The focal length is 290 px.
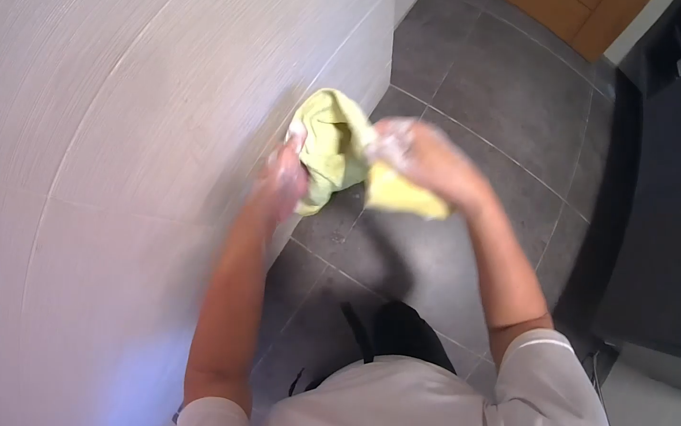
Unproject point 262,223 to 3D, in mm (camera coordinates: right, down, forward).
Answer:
(-84, 12, 310)

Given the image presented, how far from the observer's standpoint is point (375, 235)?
2.922 feet

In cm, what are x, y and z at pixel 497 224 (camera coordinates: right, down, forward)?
(15.7, 1.3, 26.3)

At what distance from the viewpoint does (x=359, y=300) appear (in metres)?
0.844

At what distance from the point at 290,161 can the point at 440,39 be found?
96.8 cm

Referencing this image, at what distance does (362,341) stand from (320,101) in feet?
1.298

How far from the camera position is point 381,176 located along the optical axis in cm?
28.5

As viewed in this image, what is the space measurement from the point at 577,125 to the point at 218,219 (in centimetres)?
125.2

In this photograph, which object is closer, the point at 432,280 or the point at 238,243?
the point at 238,243

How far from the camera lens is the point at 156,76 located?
0.644 feet

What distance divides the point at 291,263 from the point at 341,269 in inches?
6.15

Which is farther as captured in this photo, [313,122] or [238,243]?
[313,122]

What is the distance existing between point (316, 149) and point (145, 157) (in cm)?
20.1

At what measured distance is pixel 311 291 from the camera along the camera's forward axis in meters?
0.886

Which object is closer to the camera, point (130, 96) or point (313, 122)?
point (130, 96)

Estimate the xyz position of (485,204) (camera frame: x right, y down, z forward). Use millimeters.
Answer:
(139, -7, 257)

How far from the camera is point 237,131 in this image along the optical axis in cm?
36.2

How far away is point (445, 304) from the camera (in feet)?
2.833

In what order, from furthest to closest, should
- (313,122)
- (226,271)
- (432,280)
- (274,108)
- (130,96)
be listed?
(432,280) > (274,108) > (313,122) > (226,271) > (130,96)

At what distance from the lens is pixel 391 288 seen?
0.874 metres

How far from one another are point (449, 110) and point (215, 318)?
88.5cm

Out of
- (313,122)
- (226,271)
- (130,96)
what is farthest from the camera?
(313,122)

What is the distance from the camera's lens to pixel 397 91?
909 mm
